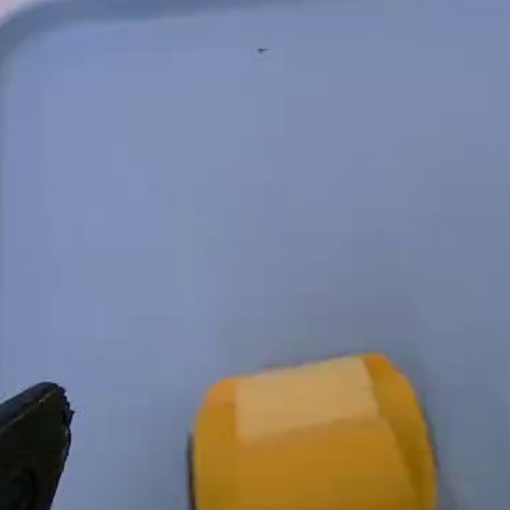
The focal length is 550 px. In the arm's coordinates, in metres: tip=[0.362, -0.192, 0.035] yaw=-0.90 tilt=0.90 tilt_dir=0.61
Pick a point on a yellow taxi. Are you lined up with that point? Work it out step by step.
Yellow taxi: pixel (317, 470)
Where the gripper would land if lowered straight down: (324, 428)
Error right in the picture: about -0.002 m
Error up in the picture: about -0.010 m
Picture right, in the arm's axes = (cos(yaw), sin(yaw)) = (cos(-0.90), sin(-0.90)) = (0.622, -0.783)
Picture up, in the arm's axes = (-sin(yaw), cos(yaw)) = (0.783, 0.622)
Move = error right * picture right + error up * picture up = -0.002 * (0.622, -0.783) + (-0.010) * (0.783, 0.622) = (-0.009, -0.005) m
New position = tip + move = (0.362, -0.192) + (-0.009, -0.005) = (0.353, -0.197) m
Length of the move = sqrt((-0.009)^2 + (-0.005)^2) = 0.010 m
Lined up (within 0.02 m)? 0.010 < 0.02, so yes
